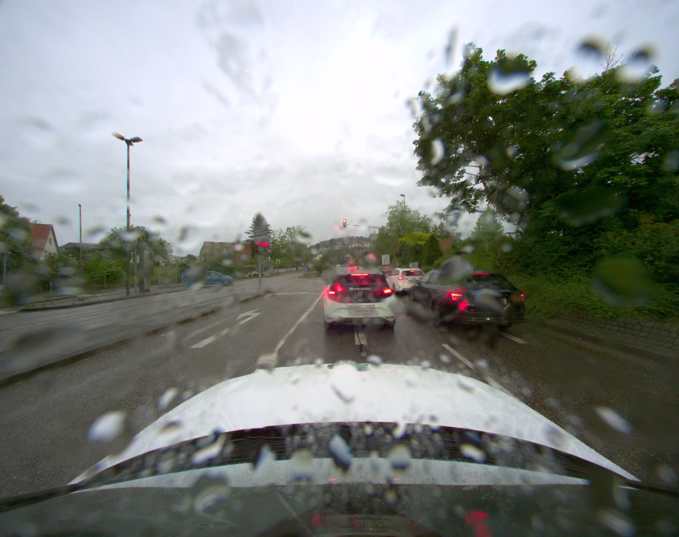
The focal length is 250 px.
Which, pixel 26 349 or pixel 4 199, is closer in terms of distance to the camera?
pixel 26 349

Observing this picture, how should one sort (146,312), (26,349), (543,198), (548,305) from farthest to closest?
(543,198)
(146,312)
(548,305)
(26,349)

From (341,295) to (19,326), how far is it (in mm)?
9825

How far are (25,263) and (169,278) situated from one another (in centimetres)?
1351

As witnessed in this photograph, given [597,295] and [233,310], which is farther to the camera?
[233,310]

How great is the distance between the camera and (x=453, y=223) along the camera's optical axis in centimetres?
1547

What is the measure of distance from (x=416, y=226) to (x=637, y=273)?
155ft

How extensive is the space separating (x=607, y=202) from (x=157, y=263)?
32.5m

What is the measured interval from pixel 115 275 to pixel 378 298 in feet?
133

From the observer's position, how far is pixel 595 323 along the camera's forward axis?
5889 millimetres

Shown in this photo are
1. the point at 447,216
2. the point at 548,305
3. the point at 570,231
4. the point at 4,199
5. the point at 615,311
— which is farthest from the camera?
the point at 4,199

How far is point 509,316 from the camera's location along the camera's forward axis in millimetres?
5364

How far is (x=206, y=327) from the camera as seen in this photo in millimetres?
6576

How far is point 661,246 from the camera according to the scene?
6019mm

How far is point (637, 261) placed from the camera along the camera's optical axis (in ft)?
20.7

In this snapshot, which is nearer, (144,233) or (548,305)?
(548,305)

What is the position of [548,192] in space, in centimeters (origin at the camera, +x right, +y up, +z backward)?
(777, 278, -964)

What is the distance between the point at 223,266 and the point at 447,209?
120ft

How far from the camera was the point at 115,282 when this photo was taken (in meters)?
32.7

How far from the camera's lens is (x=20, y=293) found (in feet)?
91.7

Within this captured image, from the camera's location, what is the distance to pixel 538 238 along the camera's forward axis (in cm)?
922

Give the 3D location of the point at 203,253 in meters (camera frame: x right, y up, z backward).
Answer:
(-41.37, 3.95, -74.45)

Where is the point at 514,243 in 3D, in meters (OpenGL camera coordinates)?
(7.12, 0.98, -10.64)
